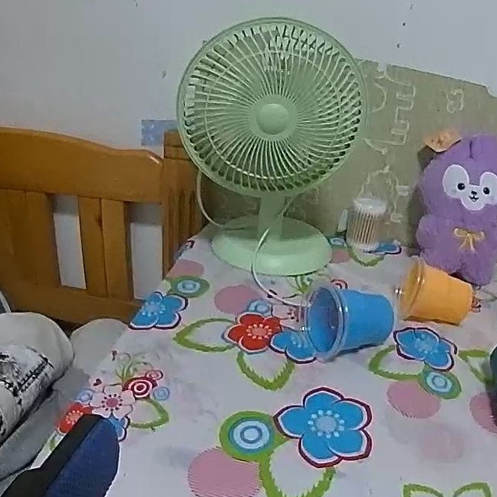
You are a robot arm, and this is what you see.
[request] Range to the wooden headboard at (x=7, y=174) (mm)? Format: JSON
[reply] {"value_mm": 739}
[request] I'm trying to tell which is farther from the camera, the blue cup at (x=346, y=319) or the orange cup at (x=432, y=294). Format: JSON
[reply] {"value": "orange cup"}
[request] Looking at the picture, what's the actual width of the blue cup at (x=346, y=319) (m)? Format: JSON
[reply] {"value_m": 0.094}
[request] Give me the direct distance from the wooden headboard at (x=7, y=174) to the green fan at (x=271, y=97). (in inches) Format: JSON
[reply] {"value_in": 22.5}
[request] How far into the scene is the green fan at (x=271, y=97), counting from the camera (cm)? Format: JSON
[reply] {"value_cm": 49.8}
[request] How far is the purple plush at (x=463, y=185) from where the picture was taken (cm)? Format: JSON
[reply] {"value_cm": 66.7}
